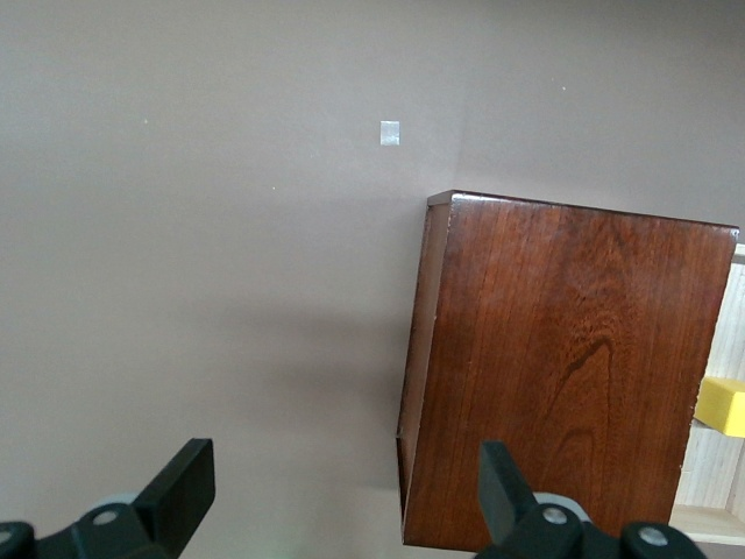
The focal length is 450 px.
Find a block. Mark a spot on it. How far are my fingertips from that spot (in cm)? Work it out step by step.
Where the fingertips would meet: at (347, 455), depth ~ 16.4 cm
Block: at (719, 408), depth ~ 47.9 cm
Forward = object depth - fingertip depth = 47.9 - 16.4 = 31.5 cm
Right of the fingertips ~ 37.8 cm
Down from the fingertips ~ 7.0 cm
Distance = sqrt(forward**2 + right**2 + down**2) = sqrt(31.5**2 + 37.8**2 + 7.0**2) = 49.7 cm
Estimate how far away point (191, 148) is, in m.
0.583
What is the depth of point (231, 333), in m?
0.620
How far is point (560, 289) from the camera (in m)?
0.399
